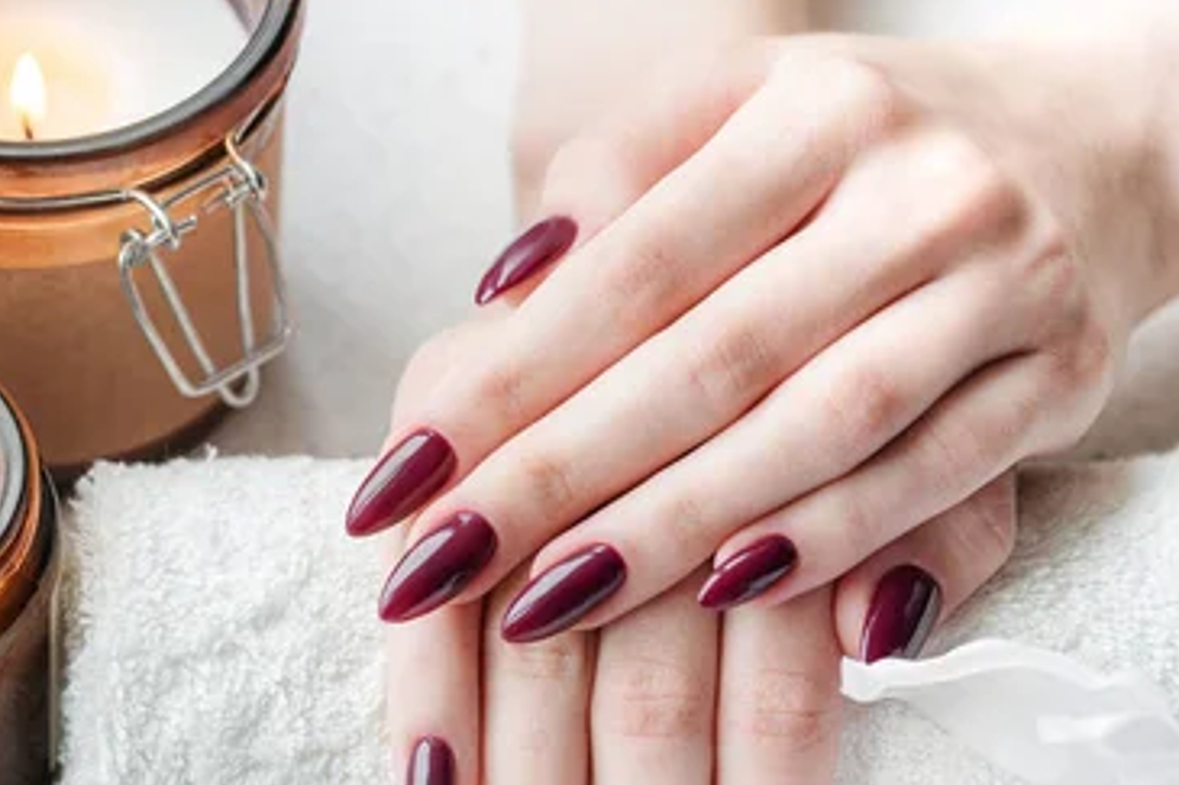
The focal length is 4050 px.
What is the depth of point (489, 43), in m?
0.858
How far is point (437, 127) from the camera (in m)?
0.846
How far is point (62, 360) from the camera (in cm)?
74.3
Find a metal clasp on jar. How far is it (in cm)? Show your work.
Location: (169, 240)
Edges: (227, 140), (230, 405)
Size in pixels = √((230 - 227)² + (405 - 140)²) = 265 px
True size ≈ 4.7 cm
Depth = focal length × true size / size in pixels = 4050 × 4.7 / 265 = 71.8 cm
